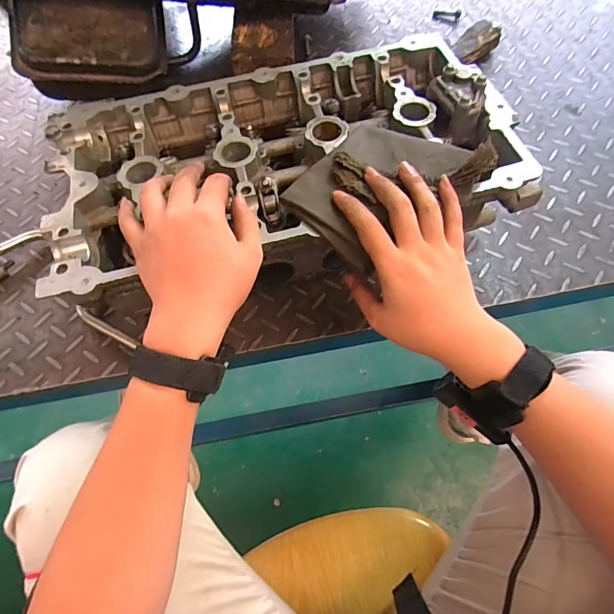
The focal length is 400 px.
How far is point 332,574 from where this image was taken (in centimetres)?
53.4

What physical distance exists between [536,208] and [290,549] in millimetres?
559

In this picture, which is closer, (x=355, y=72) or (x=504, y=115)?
(x=504, y=115)

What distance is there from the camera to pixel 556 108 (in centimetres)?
55.4

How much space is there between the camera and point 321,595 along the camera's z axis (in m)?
0.53

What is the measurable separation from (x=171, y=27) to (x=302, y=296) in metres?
0.55

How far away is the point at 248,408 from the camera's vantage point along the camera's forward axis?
1027 millimetres

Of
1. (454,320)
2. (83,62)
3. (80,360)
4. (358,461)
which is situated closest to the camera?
(454,320)

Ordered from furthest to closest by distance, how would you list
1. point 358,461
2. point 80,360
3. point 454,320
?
point 358,461, point 80,360, point 454,320

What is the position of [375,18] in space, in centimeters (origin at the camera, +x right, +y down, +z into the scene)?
(11.3, -47.8, 65.9)

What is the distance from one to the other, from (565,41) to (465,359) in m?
0.60

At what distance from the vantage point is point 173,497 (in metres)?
0.28

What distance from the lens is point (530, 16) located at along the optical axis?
0.63 meters

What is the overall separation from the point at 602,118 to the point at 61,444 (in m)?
0.75

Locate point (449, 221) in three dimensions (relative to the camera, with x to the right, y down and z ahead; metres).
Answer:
(0.120, -0.072, 0.332)

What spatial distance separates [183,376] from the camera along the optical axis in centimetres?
27.3

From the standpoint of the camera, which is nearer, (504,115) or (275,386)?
(504,115)

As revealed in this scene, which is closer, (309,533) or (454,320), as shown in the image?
(454,320)

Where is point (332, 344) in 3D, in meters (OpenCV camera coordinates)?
(0.029, 0.041, 0.439)

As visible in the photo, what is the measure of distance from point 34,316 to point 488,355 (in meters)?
0.47

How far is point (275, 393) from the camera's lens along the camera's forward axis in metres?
1.04

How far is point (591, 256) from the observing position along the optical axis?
45.8 centimetres

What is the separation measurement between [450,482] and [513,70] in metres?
0.84
